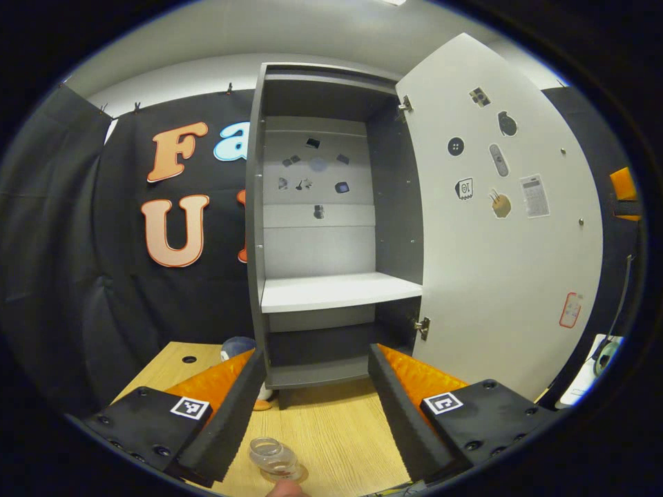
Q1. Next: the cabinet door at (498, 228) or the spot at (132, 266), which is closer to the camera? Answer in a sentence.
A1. In the comparison between the cabinet door at (498, 228) and the spot at (132, 266), the closer to the camera is the cabinet door at (498, 228).

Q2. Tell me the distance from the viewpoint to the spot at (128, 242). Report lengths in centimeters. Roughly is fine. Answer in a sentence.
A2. The camera sees the spot at (128, 242) at a depth of 67 centimeters.

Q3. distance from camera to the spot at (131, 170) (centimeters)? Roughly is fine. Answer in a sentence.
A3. The spot at (131, 170) lies at roughly 65 centimeters from the camera.

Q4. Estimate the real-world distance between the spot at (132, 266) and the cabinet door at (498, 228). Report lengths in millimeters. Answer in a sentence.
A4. The vector from the spot at (132, 266) to the cabinet door at (498, 228) has a length of 1220 millimeters.

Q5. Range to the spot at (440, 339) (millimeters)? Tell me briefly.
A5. The spot at (440, 339) is at a depth of 376 millimeters.

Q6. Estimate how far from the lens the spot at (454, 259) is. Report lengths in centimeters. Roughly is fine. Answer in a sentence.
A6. The estimated depth of the spot at (454, 259) from the camera is 37 centimeters.

